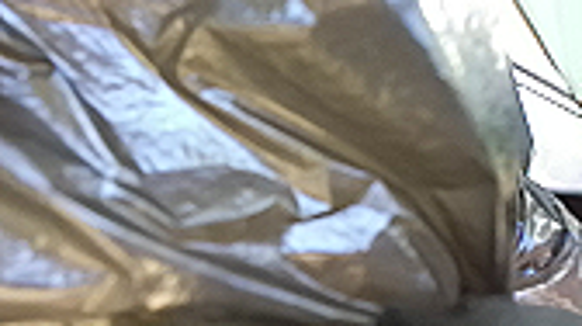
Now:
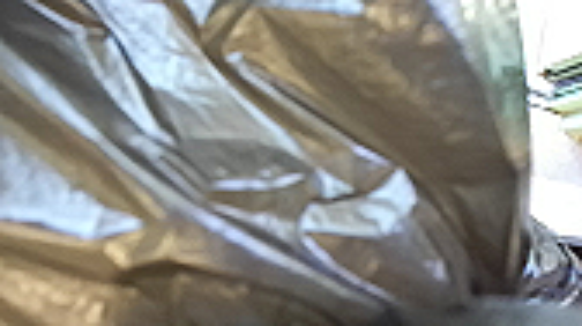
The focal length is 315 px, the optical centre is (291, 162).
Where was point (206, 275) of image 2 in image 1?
[184, 312]
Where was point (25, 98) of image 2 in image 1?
out of view
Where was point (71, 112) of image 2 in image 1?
[24, 160]
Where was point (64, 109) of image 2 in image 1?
[16, 157]
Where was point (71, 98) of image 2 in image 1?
[22, 145]
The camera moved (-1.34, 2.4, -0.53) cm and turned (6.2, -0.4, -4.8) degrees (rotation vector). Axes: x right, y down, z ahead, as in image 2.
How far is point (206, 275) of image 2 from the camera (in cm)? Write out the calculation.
Same point in image 1: (184, 312)
Lens distortion: small
Without the rotation = (184, 312) rotated by (-6.2, 0.4, 4.8) degrees = (166, 346)
Disparity in y = 346 - 275 = 71 px
Pixels from centre = 346 - 162 = 184 px
Depth = (focal length · move down - pixels from centre · move ahead) / disparity = (315 · 2.4 - 184 · (-0.53)) / 71 = (756 - (-97.52)) / 71 = 853.52 / 71 = 12.0 cm
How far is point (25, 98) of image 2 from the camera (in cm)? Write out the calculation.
Same point in image 1: out of view, so can't triangulate
Estimated depth ≈ 12.4 cm
